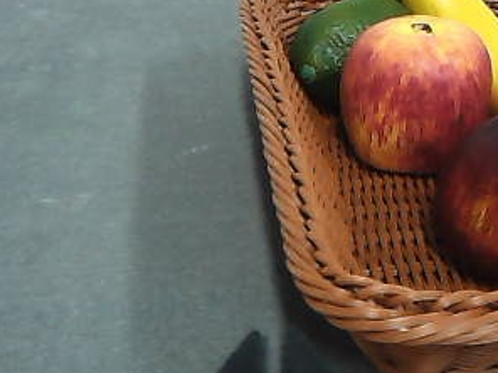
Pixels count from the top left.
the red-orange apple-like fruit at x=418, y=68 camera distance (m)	0.329
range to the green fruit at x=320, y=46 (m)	0.393
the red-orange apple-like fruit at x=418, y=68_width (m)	0.067
